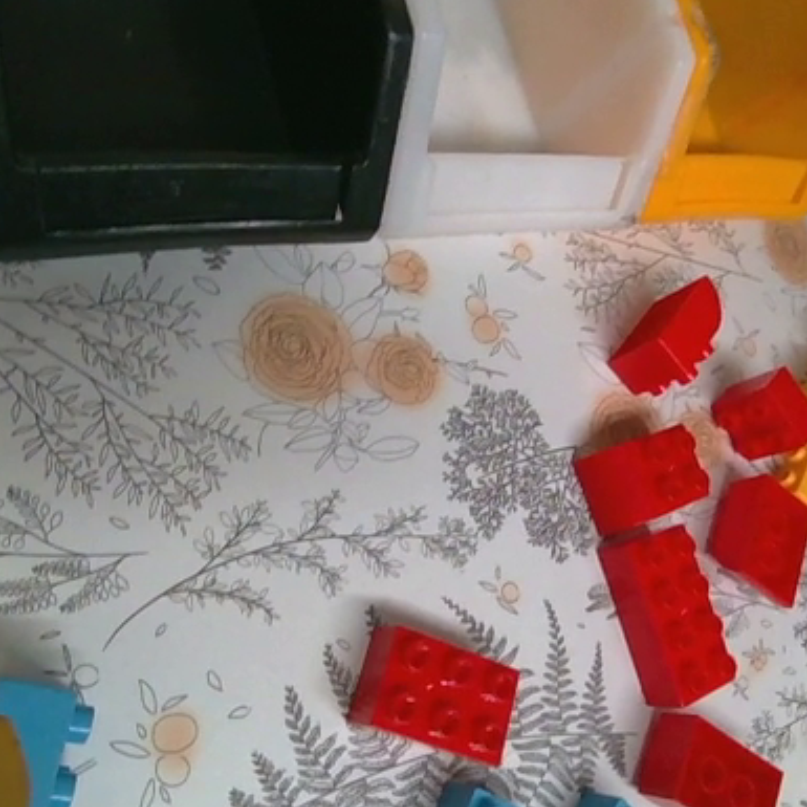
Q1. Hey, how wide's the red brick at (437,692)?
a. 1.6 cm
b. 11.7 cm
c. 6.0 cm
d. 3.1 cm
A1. d

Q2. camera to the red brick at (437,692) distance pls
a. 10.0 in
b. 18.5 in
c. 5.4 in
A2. a

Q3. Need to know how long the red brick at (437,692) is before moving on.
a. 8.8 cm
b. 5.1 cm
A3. b

